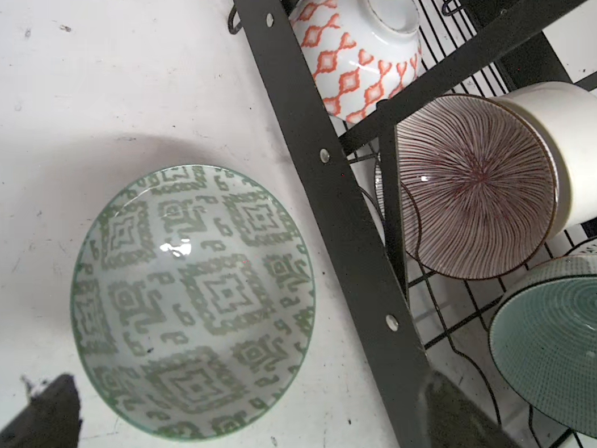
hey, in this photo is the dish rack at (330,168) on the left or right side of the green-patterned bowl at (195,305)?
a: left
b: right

b

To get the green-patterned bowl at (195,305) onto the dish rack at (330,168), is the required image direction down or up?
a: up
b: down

a

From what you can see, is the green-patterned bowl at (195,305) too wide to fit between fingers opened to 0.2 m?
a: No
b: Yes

a

